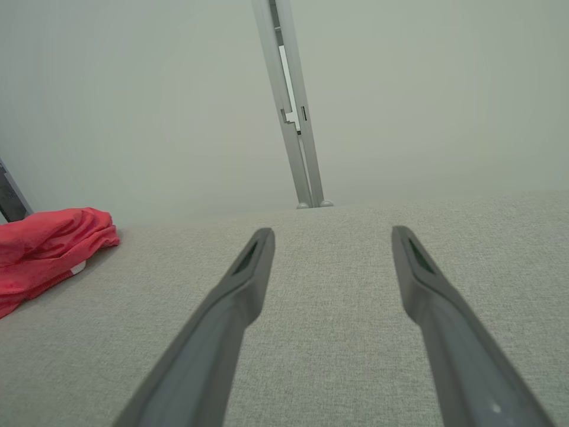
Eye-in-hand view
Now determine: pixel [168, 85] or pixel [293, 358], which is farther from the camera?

pixel [168, 85]

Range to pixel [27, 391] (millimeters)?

289

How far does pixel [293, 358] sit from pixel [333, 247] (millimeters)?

155

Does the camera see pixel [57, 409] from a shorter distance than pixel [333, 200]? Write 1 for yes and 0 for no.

1

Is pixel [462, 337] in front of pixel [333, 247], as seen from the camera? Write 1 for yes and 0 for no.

1

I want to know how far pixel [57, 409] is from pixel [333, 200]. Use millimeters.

680

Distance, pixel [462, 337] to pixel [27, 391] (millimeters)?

386

